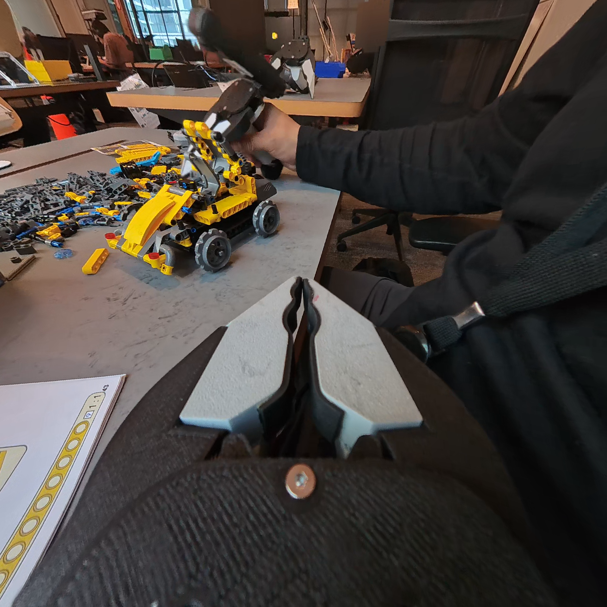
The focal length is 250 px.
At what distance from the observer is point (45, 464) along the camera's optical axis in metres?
0.126

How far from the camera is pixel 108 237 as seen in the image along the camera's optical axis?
236 millimetres

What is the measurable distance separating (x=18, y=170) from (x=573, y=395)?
31.39 inches

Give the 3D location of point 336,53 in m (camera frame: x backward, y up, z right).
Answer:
(-4.210, 4.132, 0.551)

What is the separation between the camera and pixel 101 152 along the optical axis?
1.862 feet

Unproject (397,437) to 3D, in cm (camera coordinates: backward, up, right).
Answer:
(-6.1, -3.2, 2.3)

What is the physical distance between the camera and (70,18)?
4851 millimetres

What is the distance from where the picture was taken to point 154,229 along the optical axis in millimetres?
230

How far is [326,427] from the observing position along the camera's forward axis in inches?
3.00

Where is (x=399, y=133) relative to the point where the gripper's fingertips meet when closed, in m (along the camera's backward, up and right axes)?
(-0.206, 0.224, 0.135)

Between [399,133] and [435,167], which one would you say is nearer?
[435,167]

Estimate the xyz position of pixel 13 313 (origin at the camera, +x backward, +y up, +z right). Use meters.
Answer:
(-0.205, -0.008, -0.233)

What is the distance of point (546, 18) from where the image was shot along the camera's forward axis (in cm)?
374.0

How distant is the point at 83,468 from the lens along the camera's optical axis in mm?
126

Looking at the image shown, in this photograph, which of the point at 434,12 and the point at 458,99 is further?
the point at 458,99

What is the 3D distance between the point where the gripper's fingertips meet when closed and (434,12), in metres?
1.165

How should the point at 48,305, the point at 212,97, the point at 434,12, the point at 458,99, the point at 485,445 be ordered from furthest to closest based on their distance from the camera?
the point at 458,99
the point at 434,12
the point at 212,97
the point at 48,305
the point at 485,445

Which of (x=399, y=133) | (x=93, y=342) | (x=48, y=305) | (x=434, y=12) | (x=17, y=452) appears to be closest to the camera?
(x=17, y=452)

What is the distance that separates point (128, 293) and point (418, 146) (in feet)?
1.270

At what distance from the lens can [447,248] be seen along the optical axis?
0.370 meters

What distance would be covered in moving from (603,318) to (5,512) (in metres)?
0.283

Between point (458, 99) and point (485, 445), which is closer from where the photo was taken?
point (485, 445)

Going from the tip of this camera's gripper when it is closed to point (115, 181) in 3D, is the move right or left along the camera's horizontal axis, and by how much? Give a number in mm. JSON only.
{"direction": "left", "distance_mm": 299}

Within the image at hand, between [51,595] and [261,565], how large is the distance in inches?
1.31

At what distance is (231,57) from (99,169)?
0.350m

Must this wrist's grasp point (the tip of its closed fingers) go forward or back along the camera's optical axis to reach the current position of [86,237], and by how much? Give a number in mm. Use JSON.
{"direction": "forward", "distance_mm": 141}

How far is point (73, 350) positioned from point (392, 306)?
321mm
